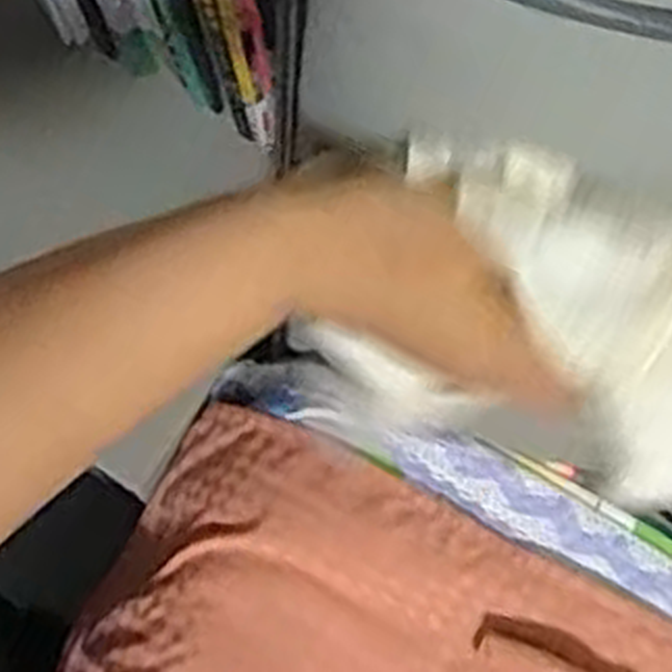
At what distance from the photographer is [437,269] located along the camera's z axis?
38.9cm

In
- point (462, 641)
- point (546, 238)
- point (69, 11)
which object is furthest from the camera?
point (69, 11)

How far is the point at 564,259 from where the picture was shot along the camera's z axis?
15.14 inches

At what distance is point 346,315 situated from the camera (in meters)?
0.402

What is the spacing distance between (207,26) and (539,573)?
0.402 meters

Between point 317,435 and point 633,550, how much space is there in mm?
206

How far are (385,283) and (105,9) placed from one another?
54.8 cm

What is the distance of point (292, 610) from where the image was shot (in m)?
0.779

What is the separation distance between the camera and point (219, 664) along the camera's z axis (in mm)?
771

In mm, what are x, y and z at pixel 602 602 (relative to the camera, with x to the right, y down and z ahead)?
(159, 156, 758)

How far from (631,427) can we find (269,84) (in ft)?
1.604

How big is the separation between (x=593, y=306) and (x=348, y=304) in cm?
7.8

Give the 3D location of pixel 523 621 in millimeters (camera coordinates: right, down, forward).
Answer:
(111, 167, 758)

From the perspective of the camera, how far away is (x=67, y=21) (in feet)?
2.984

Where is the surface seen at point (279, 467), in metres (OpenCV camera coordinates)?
(-0.036, 0.081, 0.791)

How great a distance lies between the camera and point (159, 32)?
0.869m

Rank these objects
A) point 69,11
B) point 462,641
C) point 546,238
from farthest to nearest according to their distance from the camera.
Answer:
point 69,11 > point 462,641 > point 546,238

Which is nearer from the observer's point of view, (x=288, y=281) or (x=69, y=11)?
(x=288, y=281)

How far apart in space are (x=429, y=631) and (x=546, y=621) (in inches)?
2.78

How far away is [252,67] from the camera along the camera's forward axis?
2.616 ft

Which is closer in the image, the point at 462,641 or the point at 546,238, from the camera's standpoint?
the point at 546,238

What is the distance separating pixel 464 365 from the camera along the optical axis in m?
0.401
